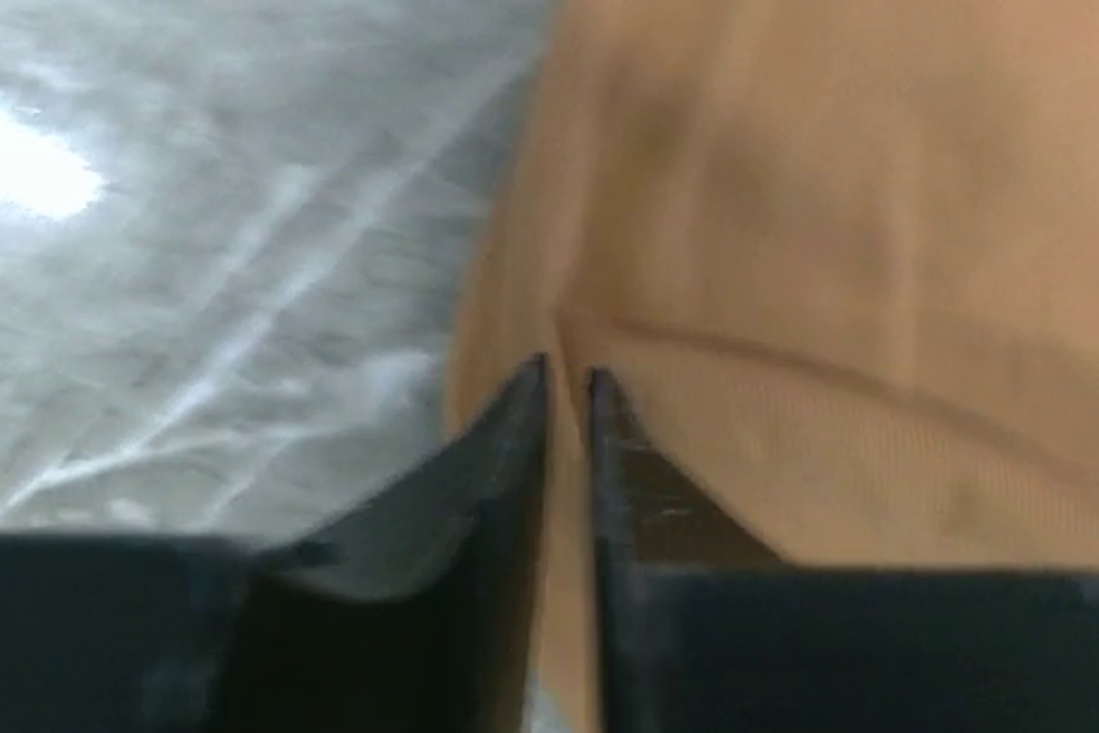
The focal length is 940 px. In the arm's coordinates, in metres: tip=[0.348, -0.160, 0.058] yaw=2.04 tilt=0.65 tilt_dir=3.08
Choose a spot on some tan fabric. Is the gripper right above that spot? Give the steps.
Tan fabric: pixel (946, 171)
Going straight down, the gripper lands at: (498, 296)
Gap right in the image ≈ 0.104 m
Gap up in the image ≈ 0.020 m
Image right, in the arm's axes = (cos(yaw), sin(yaw)) = (cos(2.04), sin(2.04)) = (-0.452, 0.892)
Image up, in the arm's axes = (-sin(yaw), cos(yaw)) = (-0.892, -0.452)
Move = gap right * image right + gap up * image up = 0.104 * (-0.452, 0.892) + 0.020 * (-0.892, -0.452) = (-0.065, 0.084) m
Target = tip + move = (0.348, -0.160) + (-0.065, 0.084) = (0.283, -0.076) m
Length of the move = sqrt((-0.065)^2 + 0.084^2) = 0.106 m
Lined up (within 0.02 m)? 0.106 >= 0.02, so no
